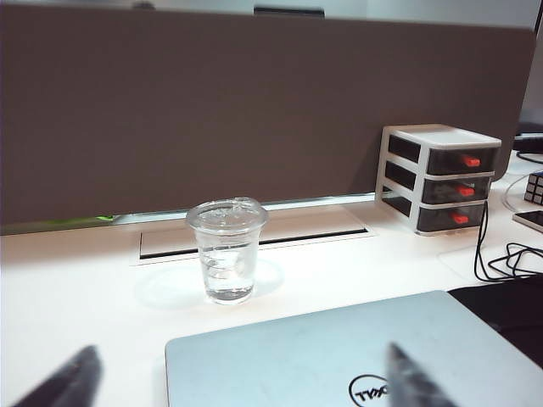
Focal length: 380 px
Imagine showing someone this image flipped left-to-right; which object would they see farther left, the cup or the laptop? the laptop
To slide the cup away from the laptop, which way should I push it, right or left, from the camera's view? left
